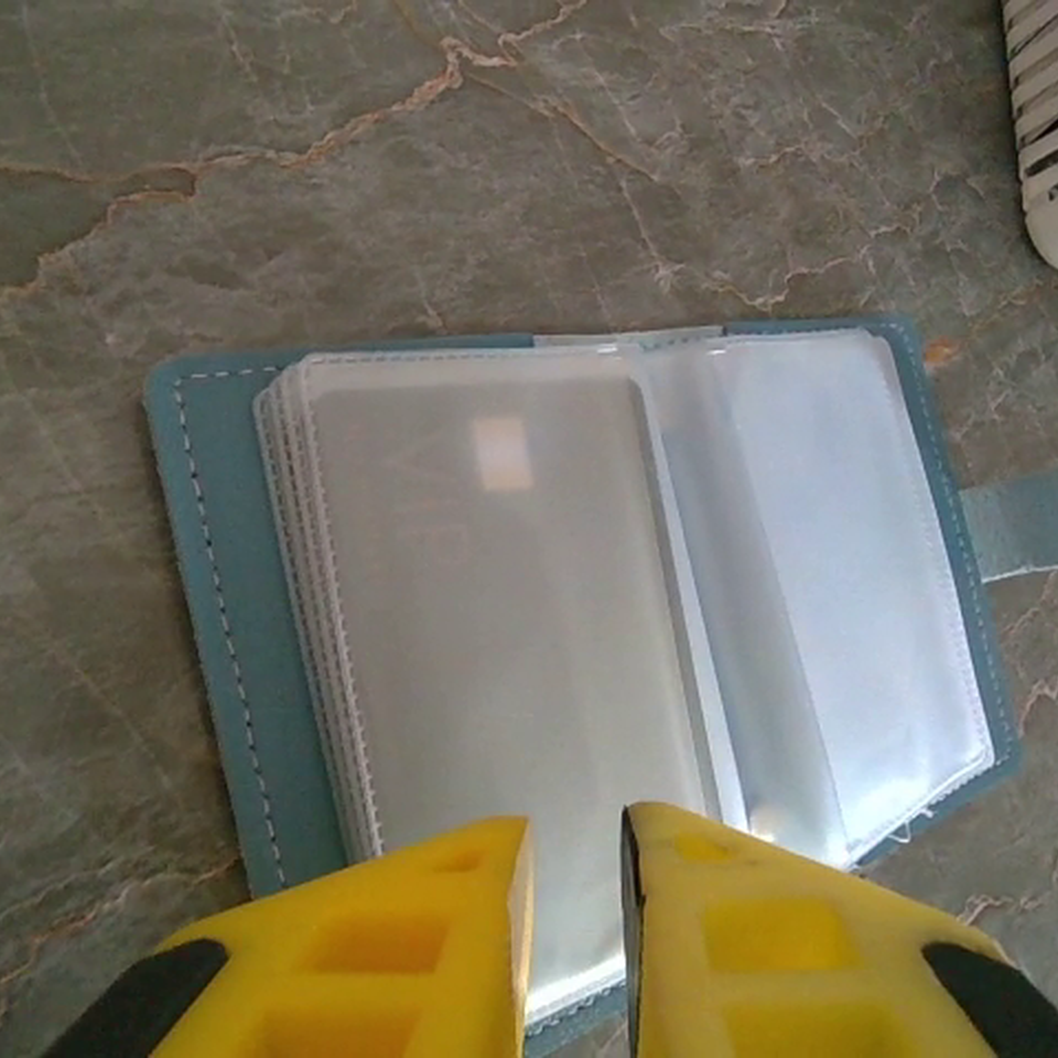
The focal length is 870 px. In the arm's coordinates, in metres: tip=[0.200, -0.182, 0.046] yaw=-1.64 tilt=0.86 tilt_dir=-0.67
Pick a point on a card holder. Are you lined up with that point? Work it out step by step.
Card holder: at (578, 662)
Spot straight below the gripper: (437, 823)
Offset right in the picture ≈ 0.015 m
Offset up in the picture ≈ 0.023 m
Picture right, in the arm's axes = (cos(yaw), sin(yaw)) = (cos(-1.64), sin(-1.64)) = (-0.069, -0.998)
Picture up, in the arm's axes = (-sin(yaw), cos(yaw)) = (0.998, -0.069)
Move = offset right × picture right + offset up × picture up = 0.015 × (-0.069, -0.998) + 0.023 × (0.998, -0.069) = (0.022, -0.017) m
Goal = tip + move = (0.200, -0.182) + (0.022, -0.017) = (0.222, -0.199) m
Length of the move = √(0.022² + (-0.017)²) = 0.028 m
Lined up (within 0.02 m)? 0.028 ≥ 0.02, so no
